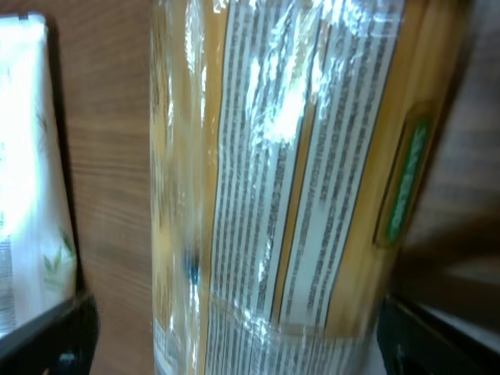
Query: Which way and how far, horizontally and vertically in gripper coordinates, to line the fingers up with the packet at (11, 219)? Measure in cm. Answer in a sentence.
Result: It's 12.4 cm left and 2.2 cm down in the gripper's frame.
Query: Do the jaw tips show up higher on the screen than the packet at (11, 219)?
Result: No.
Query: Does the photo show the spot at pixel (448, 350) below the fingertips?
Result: Yes.
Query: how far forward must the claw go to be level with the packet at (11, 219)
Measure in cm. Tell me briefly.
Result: 8.8 cm along the approach axis.
